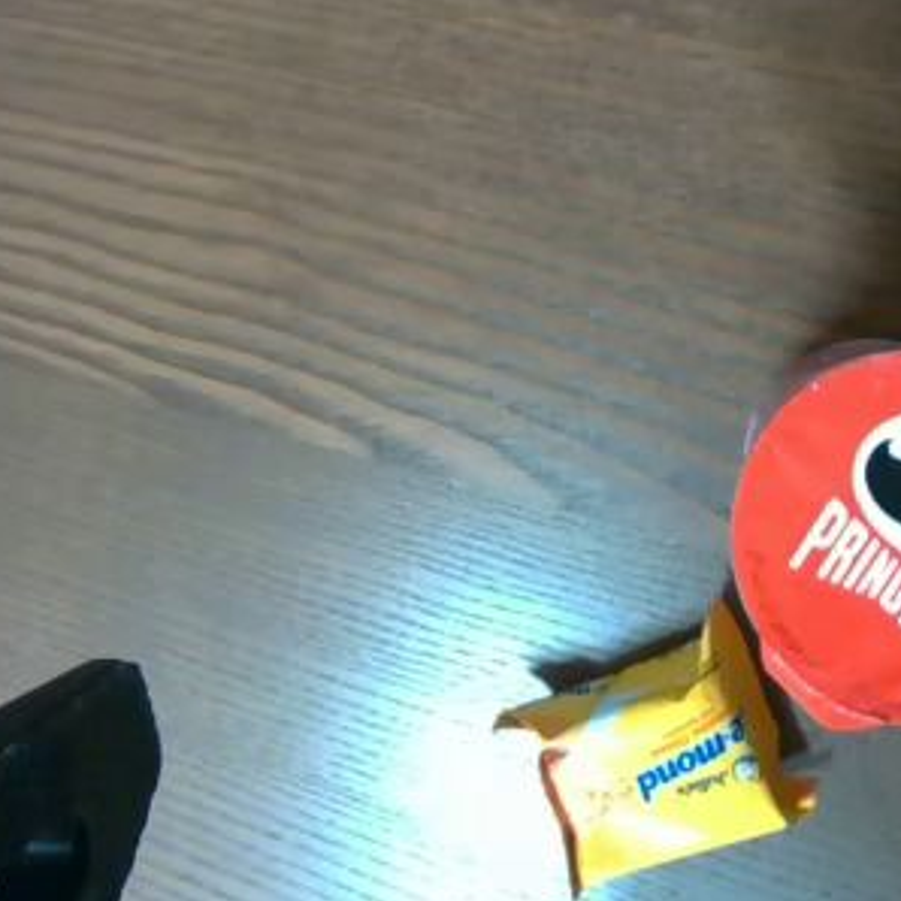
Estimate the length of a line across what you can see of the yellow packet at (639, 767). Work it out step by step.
Real size: about 6.4 cm
Endpoints: (555, 807), (766, 708)
Apparent size = sqrt((766 - 555)^2 + (807 - 708)^2) = 233 px
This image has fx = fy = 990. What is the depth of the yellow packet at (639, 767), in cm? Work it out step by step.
Distance = focal length * real size / apparent size = 990 * 6.4 / 233 = 27.2 cm
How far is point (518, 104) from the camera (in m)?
0.29
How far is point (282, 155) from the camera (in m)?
0.30
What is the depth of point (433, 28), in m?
0.29
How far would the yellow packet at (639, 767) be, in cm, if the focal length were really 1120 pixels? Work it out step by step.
Distance = focal length * real size / apparent size = 1120 * 6.4 / 233 = 30.8 cm
